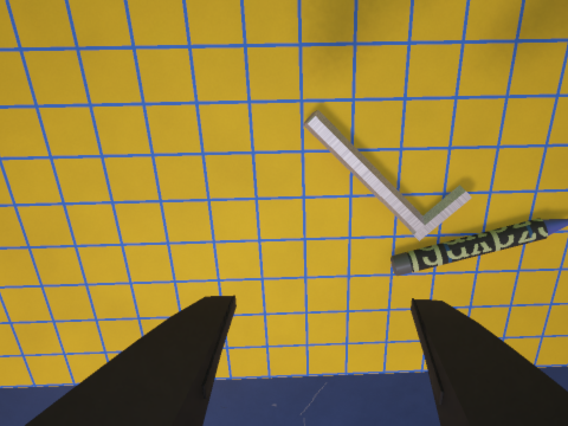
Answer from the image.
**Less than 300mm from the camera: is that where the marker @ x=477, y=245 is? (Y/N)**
Y

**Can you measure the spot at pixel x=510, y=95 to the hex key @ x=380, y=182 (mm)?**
73mm

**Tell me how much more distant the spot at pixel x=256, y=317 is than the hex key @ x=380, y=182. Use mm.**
45mm

